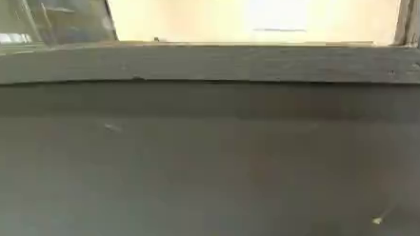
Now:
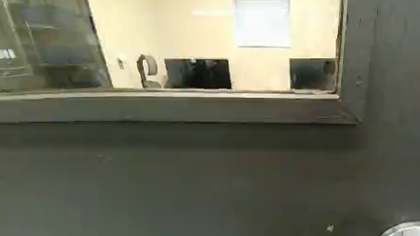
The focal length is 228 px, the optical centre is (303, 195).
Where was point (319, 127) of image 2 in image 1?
[380, 91]
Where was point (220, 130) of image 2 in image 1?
[249, 94]
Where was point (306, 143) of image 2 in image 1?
[360, 112]
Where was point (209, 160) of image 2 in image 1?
[233, 133]
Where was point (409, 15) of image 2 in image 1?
out of view
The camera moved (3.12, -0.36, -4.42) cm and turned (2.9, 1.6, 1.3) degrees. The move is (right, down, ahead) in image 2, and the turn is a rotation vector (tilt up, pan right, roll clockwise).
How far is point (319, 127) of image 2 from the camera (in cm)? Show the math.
In image 1: (380, 91)
Lens distortion: small
With the camera's turn undone = (380, 91) rotated by (-2.9, -1.6, -1.3) degrees = (369, 104)
Disparity in x = 369 - 319 = 50 px
Pixels from centre = 369 - 303 = 66 px
Depth = (focal length * move right - pixels from centre * move ahead) / disparity = (228 * 3.12 - 66 * (-4.42)) / 50 = (711.36 - (-291.72)) / 50 = 1003.08 / 50 = 20.1 cm
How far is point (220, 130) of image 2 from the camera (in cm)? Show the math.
In image 1: (249, 94)
Lens distortion: small
With the camera's turn undone = (249, 94) rotated by (-2.9, -1.6, -1.3) degrees = (241, 108)
Disparity in y = 108 - 130 = -22 px
Pixels from centre = 108 - 195 = -87 px
Depth = (focal length * move down - pixels from centre * move ahead) / disparity = (228 * (-0.36) - (-87) * (-4.42)) / (-22) = (-82.08 - 384.54) / (-22) = -466.62 / (-22) = 21.2 cm
